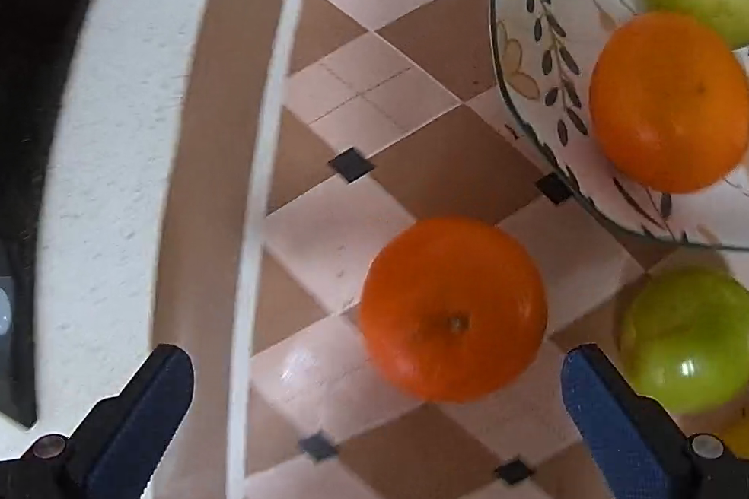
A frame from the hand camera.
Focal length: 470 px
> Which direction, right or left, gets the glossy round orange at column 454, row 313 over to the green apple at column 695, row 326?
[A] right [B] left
A
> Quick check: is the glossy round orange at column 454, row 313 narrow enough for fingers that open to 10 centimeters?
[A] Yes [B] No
A
